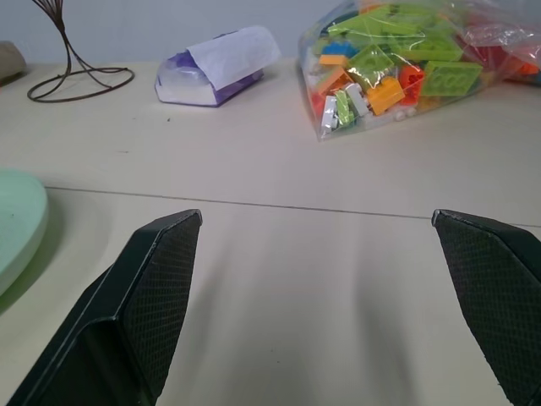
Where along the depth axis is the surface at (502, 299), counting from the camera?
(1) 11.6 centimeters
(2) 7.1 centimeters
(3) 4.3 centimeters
(2)

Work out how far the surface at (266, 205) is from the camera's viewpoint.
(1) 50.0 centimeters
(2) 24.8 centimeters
(2)

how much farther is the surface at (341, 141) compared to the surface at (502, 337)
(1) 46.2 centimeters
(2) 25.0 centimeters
(2)

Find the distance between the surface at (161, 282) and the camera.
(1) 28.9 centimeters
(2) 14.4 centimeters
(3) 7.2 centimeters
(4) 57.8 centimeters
(3)

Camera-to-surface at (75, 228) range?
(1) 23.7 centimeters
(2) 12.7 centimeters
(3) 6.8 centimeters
(1)

